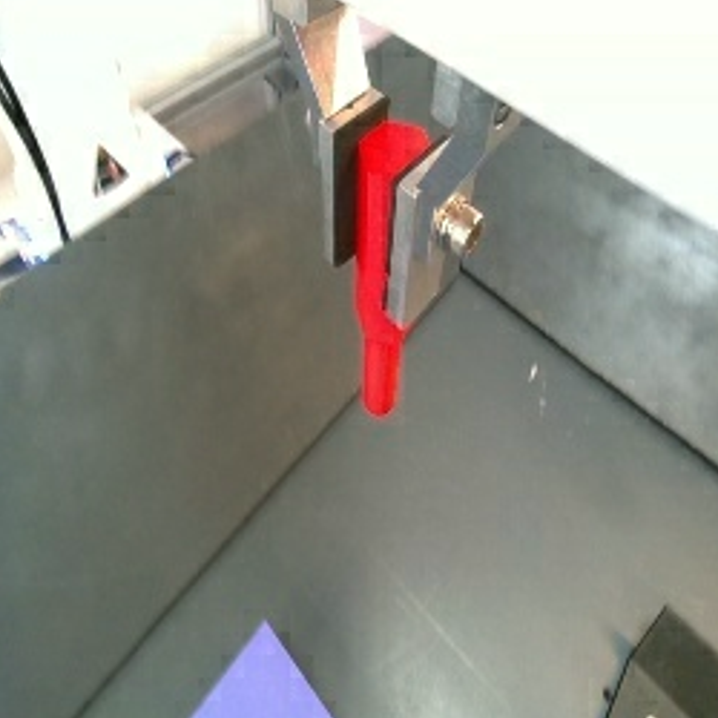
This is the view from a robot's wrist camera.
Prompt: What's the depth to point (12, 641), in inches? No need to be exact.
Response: 11 inches

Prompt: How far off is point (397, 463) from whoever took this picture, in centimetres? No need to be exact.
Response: 41 centimetres

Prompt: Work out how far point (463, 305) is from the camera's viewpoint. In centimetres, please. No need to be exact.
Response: 51 centimetres

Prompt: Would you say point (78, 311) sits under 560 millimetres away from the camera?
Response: Yes

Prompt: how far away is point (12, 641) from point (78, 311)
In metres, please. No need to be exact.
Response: 0.17 metres

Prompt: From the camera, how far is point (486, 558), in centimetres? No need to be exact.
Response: 37 centimetres

